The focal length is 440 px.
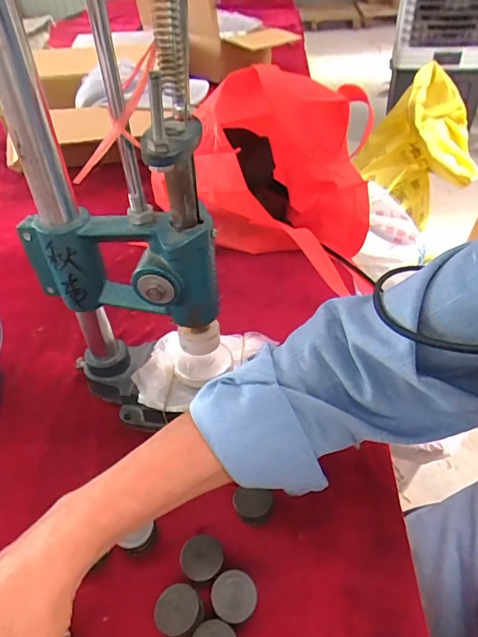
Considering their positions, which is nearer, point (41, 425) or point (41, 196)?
point (41, 196)

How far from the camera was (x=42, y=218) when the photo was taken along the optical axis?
0.340m

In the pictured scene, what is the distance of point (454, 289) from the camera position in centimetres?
28.2

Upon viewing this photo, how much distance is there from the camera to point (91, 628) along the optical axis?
0.320 metres

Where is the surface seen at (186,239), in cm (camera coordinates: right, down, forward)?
(-3.8, -5.8, 31.9)

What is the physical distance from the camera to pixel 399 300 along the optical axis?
0.310 meters

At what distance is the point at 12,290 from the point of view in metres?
0.612

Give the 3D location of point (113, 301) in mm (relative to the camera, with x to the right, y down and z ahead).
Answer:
(-113, -15, 394)

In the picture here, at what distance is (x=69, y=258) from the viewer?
0.357 metres

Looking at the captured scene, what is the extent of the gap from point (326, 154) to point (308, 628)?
20.12 inches

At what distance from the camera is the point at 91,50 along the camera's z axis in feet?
3.768

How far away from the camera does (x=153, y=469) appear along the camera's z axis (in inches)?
11.28

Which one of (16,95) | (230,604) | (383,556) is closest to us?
(16,95)

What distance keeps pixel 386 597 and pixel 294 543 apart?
7.6cm

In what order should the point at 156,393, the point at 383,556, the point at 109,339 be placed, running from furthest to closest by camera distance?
the point at 109,339 > the point at 156,393 > the point at 383,556

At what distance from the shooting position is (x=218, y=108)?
501 millimetres

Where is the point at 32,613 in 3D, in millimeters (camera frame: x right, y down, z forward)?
(-116, 165, 245)

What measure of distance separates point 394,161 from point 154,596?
5.391 feet

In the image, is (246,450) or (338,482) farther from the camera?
(338,482)

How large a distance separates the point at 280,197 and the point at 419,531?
19.59 inches

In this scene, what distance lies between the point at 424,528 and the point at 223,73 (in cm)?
136.7
